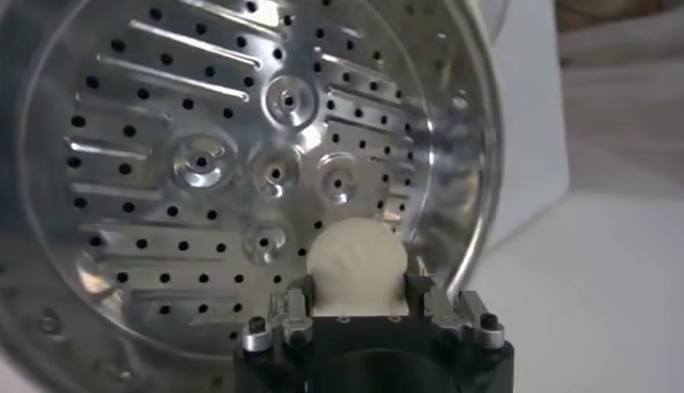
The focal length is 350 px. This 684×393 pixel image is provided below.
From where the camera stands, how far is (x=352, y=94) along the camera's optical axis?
261 mm

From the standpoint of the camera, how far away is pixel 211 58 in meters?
0.214

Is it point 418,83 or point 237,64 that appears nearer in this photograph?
point 237,64

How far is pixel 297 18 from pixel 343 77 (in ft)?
0.163

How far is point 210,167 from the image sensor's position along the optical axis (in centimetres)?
22.5

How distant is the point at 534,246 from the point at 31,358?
2.009ft

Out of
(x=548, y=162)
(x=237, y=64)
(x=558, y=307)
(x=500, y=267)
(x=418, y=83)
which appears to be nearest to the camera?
(x=237, y=64)

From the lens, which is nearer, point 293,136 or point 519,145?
point 293,136

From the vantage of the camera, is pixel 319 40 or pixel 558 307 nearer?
pixel 319 40

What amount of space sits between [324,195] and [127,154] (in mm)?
130

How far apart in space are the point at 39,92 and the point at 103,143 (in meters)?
0.035

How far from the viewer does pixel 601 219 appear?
0.569m

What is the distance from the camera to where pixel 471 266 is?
0.941ft

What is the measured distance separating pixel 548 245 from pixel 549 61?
309mm

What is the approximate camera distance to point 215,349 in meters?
0.252

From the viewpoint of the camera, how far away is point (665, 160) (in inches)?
24.99

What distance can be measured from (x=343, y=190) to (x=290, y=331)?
0.143 m

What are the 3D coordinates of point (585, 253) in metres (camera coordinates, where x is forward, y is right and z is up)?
(0.520, 0.359, -0.075)

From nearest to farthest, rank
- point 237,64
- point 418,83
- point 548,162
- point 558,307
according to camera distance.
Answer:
point 237,64, point 418,83, point 558,307, point 548,162

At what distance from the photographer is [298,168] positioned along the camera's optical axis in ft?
0.829

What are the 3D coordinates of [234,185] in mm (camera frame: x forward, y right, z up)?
(234, -73, 12)

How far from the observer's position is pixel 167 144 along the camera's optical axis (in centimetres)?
21.1

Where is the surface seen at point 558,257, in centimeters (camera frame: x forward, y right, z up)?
(53.2, 32.5, -8.4)
